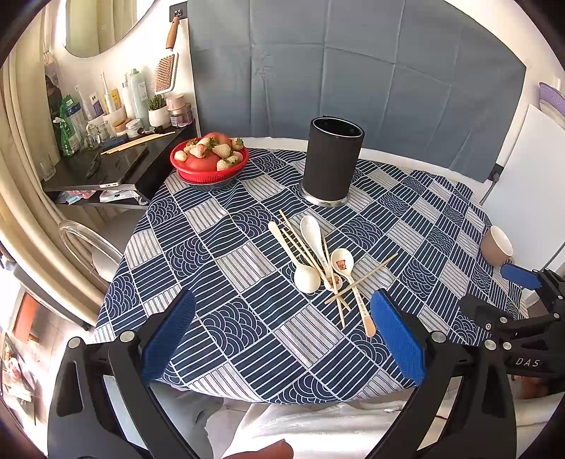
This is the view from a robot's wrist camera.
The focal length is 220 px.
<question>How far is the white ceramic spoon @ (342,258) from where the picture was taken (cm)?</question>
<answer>35.8 centimeters</answer>
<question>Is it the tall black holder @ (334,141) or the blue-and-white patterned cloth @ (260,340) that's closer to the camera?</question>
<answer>the blue-and-white patterned cloth</answer>
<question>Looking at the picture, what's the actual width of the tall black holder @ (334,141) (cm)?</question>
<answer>9.7 centimeters</answer>
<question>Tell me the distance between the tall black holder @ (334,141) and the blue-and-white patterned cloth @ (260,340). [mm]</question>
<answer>337 millimeters</answer>
